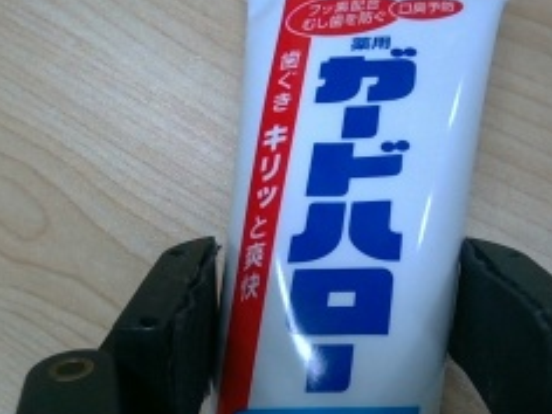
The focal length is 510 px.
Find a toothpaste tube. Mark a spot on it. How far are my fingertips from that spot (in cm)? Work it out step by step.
Where the fingertips would meet: at (334, 272), depth ~ 11.2 cm
Toothpaste tube: at (349, 230), depth ~ 8.5 cm
Ahead = object depth - fingertip depth = 8.5 - 11.2 = -2.7 cm
Right of the fingertips ~ 0.0 cm
Down from the fingertips ~ -0.9 cm
Total distance = sqrt(ahead**2 + right**2 + down**2) = sqrt((-2.7)**2 + 0.0**2 + (-0.9)**2) = 2.8 cm
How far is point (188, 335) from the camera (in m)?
0.07
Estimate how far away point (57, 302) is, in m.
0.12
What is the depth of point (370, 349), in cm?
8.1
